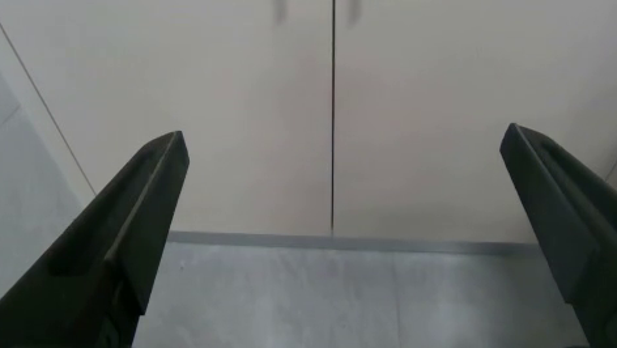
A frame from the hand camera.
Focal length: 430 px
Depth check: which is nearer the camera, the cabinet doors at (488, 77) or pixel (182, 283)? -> the cabinet doors at (488, 77)
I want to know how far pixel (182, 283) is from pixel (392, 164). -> 449 millimetres
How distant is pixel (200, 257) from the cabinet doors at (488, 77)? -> 596 millimetres
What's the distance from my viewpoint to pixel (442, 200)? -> 650 millimetres
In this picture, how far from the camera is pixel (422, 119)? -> 541 millimetres
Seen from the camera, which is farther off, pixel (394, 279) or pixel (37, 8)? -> pixel (394, 279)
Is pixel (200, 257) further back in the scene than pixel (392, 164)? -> yes
